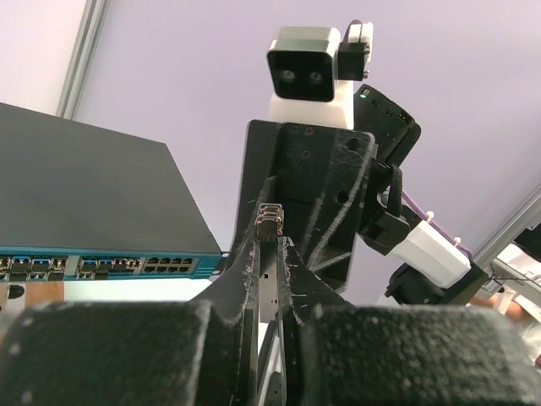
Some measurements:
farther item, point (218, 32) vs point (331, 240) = point (218, 32)
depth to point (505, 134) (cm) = 72.6
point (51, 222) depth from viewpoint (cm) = 32.6
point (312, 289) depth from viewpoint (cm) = 8.7
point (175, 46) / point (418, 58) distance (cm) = 53.4
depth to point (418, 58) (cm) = 69.8
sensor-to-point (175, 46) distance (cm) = 73.7
